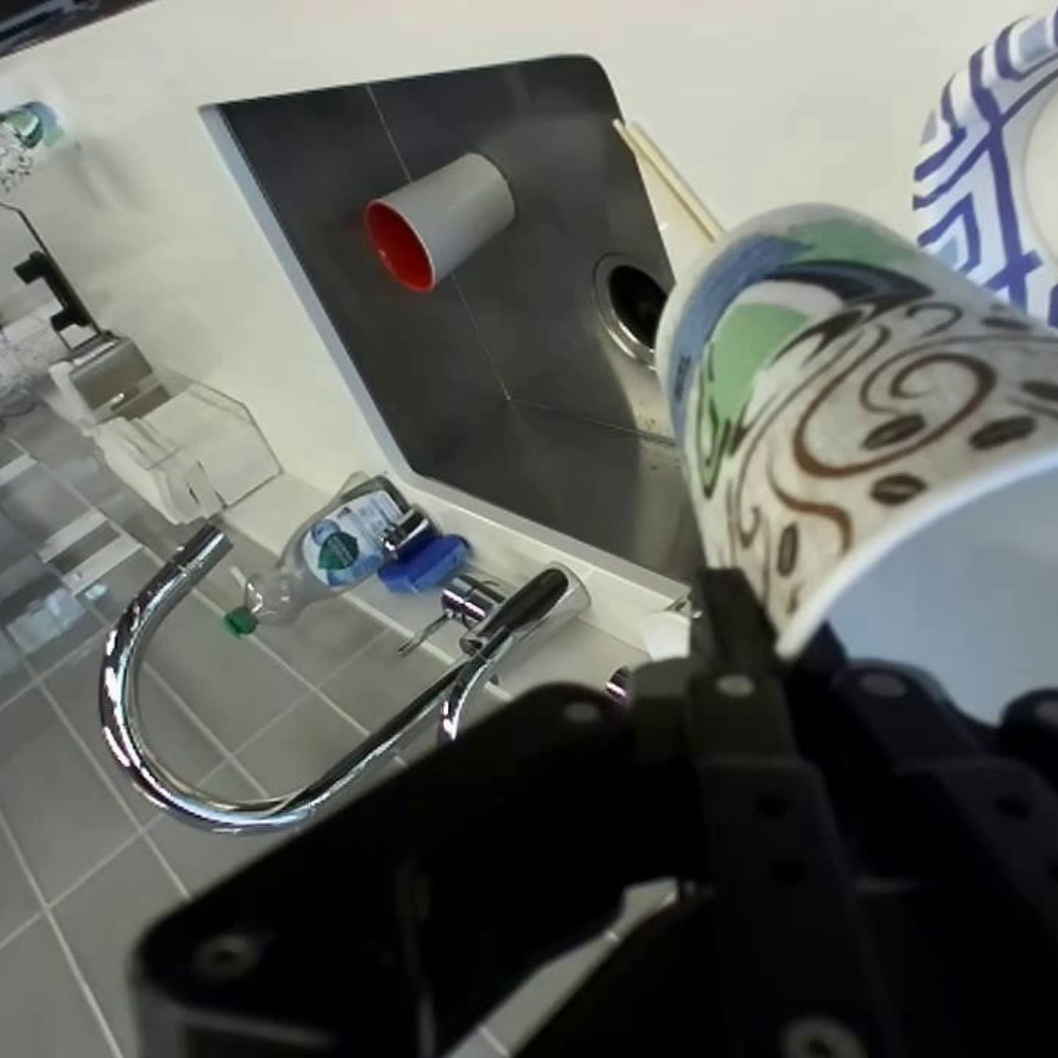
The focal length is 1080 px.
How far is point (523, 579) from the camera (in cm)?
106.1
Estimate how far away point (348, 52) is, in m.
0.701
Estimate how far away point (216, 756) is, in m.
1.070
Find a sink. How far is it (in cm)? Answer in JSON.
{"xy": [540, 456], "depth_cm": 114.9}
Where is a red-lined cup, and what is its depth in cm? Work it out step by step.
Location: (450, 215)
Endpoints: (377, 257), (510, 191)
Size in pixels = sqrt((510 - 377)**2 + (257 - 191)**2) = 148 px
Physical size ~ 13.5 cm
Depth = focal length * physical size / size in pixels = 1080 * 13.5 / 148 = 98.5 cm
